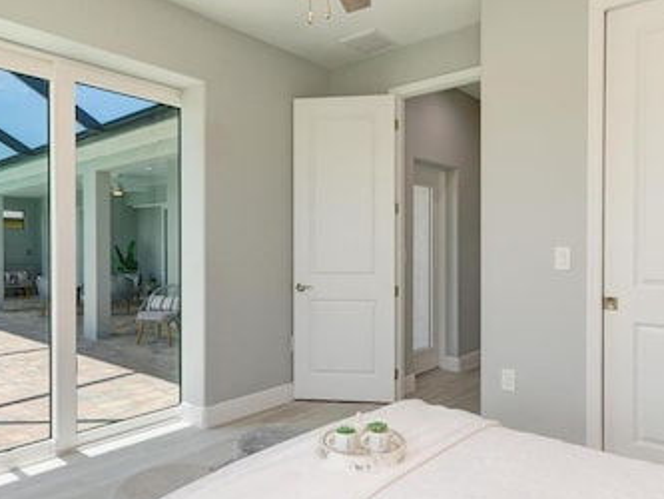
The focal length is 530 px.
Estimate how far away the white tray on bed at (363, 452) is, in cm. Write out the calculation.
Edge pixels: (320, 445), (405, 452)
Actual span ≈ 23.4 cm
Span in pixels = sqrt((405 - 320)^2 + (452 - 445)^2) = 85 px
Depth = focal length * actual span / span in pixels = 530 * 23.4 / 85 = 145.9 cm
